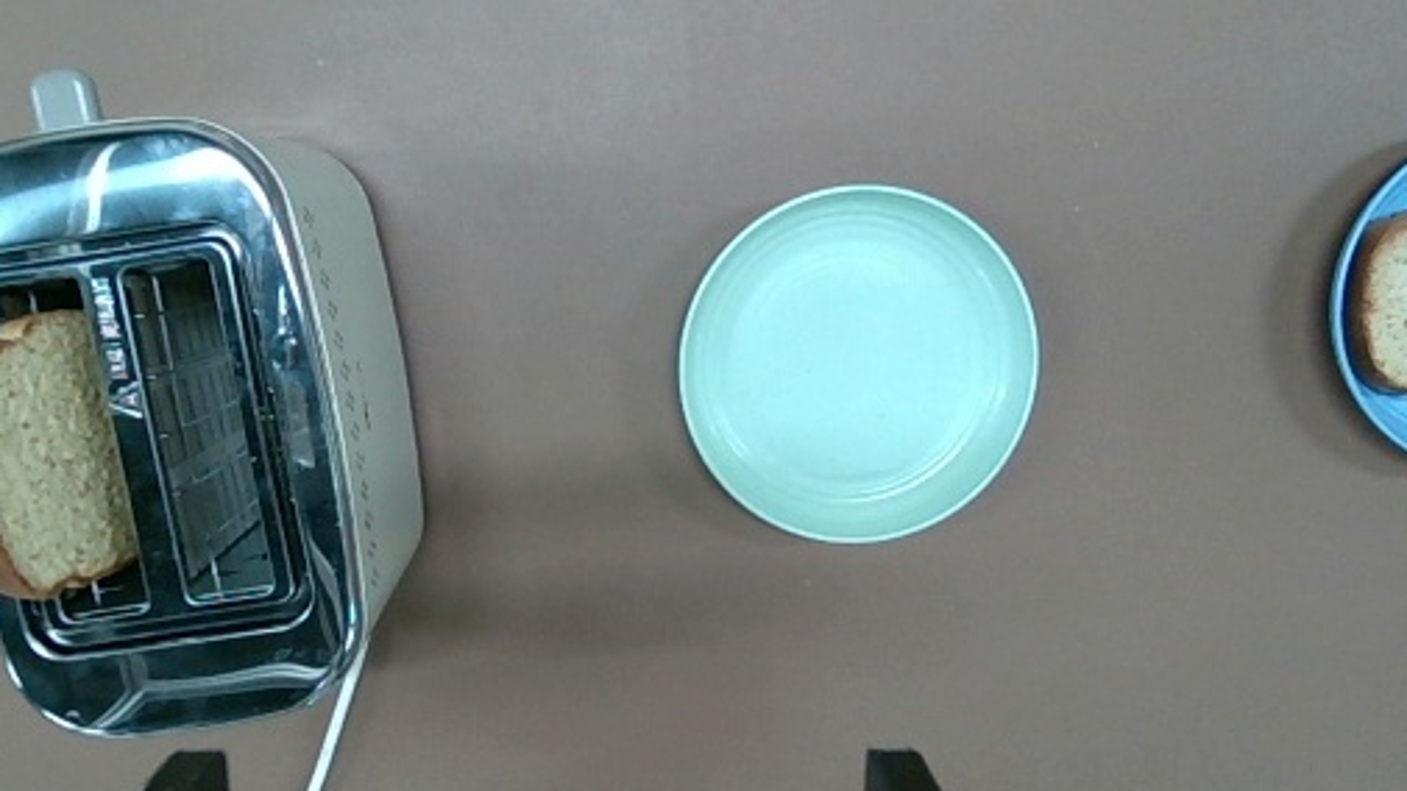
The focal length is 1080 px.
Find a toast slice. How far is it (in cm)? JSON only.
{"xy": [26, 435], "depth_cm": 40.4}
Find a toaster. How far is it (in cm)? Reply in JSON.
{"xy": [215, 257], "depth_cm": 41.8}
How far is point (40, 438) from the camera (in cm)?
41.1
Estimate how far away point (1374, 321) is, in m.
0.594
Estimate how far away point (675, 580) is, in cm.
63.1
